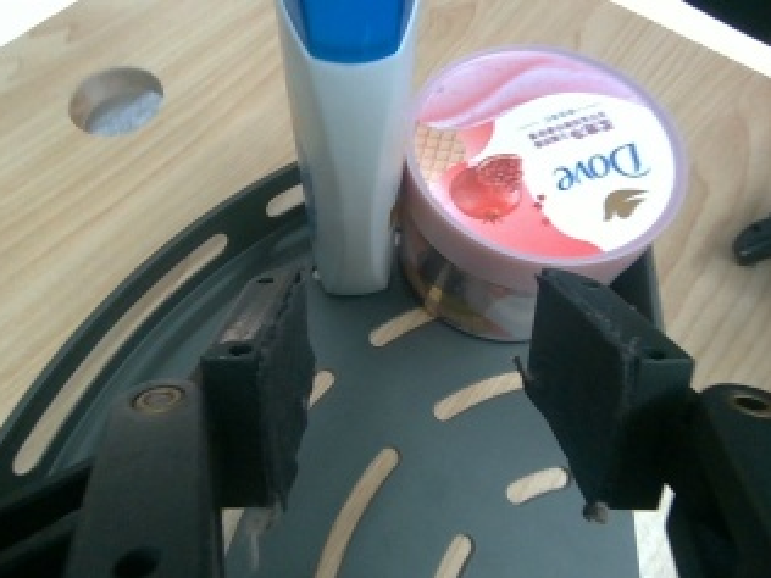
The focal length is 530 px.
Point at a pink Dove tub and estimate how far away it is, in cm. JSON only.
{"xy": [542, 189], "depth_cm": 17.3}
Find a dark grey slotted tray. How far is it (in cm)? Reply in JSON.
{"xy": [440, 501], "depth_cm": 19.7}
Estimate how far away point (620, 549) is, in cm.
19.0
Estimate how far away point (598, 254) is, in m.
0.164
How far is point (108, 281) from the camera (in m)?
0.237
